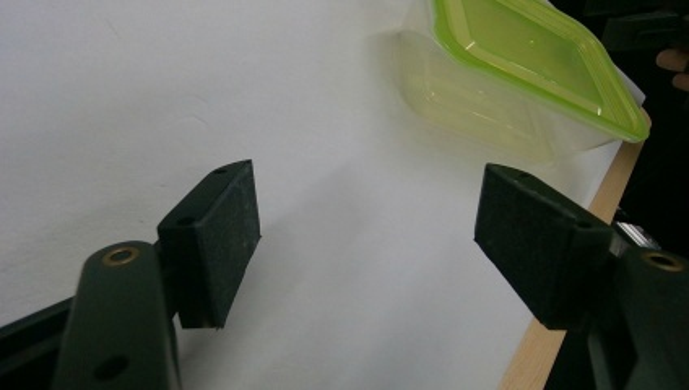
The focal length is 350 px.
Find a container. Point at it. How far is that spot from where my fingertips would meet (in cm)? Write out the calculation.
Where the fingertips would meet: pixel (360, 179), depth ≈ 10.8 cm
Container: pixel (511, 77), depth ≈ 16.8 cm
Forward = object depth - fingertip depth = 16.8 - 10.8 = 6.0 cm
Right of the fingertips ≈ 7.5 cm
Down from the fingertips ≈ -5.2 cm
Distance = √(forward² + right² + down²) = √(6.0² + 7.5² + (-5.2)²) = 10.9 cm
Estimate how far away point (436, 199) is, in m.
0.180
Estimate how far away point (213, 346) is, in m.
0.106
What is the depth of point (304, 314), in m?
0.123
